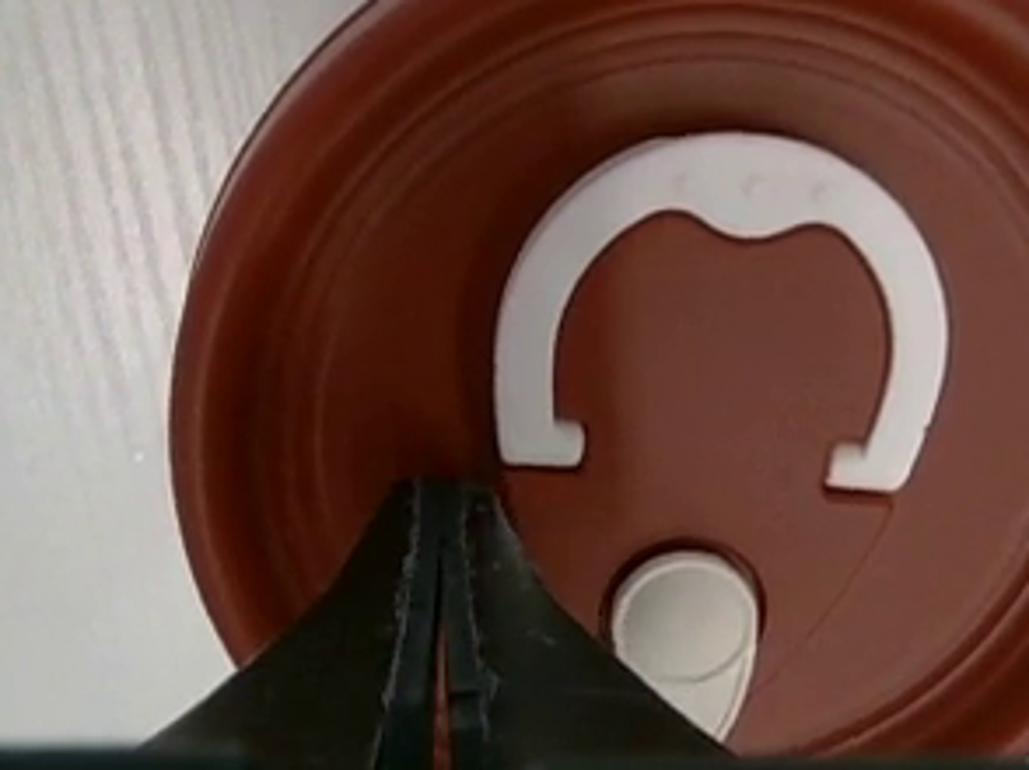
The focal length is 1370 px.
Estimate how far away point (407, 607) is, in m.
0.107
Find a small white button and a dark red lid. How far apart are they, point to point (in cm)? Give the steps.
Small white button: pixel (684, 624), depth ≈ 14.7 cm
Dark red lid: pixel (358, 232), depth ≈ 14.1 cm
Offset in the image plane ≈ 5.4 cm
Depth offset = 14.7 − 14.1 = 0.6 cm
Distance = √(offset in the image plane² + depth offset²) = √(5.4² + 0.6²) = 5.4 cm
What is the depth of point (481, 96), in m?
0.135
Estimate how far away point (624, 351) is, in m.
0.141
